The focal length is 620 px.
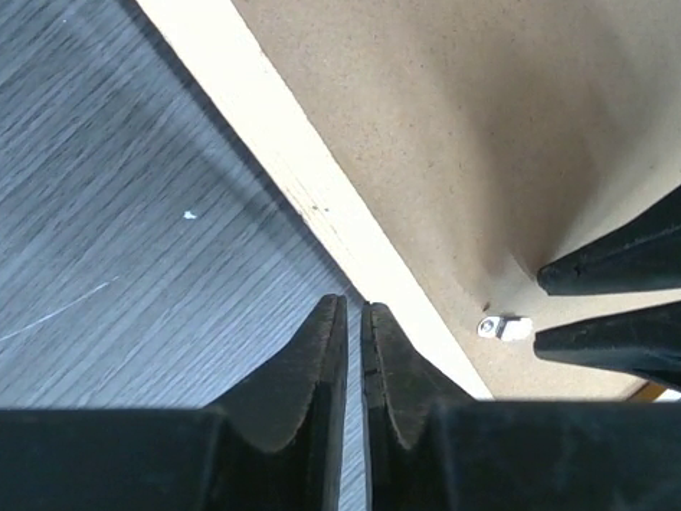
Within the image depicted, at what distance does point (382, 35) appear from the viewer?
5.67 inches

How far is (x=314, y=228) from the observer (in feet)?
0.499

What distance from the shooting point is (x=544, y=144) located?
181mm

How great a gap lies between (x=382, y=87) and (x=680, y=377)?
0.118m

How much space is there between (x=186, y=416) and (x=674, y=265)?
0.174 metres

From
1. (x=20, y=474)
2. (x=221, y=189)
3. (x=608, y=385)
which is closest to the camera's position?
(x=20, y=474)

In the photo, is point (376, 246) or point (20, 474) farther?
point (376, 246)

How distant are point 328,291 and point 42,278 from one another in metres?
0.077

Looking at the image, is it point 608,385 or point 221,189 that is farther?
point 608,385

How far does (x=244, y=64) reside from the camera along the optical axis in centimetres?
12.8

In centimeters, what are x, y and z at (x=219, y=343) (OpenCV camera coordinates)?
(-3.4, 2.5, 17.9)

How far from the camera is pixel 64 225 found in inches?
5.70

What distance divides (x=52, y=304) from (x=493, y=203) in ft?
0.400

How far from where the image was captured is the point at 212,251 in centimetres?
16.4

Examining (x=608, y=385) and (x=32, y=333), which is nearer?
(x=32, y=333)

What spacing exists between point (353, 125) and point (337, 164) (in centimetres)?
1.1

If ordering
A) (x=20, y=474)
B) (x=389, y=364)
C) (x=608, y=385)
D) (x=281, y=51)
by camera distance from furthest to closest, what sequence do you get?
(x=608, y=385) > (x=281, y=51) > (x=389, y=364) > (x=20, y=474)

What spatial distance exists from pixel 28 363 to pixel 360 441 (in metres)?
0.115

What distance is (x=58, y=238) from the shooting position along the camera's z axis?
146 mm

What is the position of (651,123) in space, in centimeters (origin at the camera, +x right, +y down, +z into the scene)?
(10.0, -4.3, 19.5)

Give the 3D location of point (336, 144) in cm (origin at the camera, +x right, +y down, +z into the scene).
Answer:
(-0.1, -2.7, 15.2)

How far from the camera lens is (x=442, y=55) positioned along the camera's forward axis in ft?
0.501

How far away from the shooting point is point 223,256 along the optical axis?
166mm
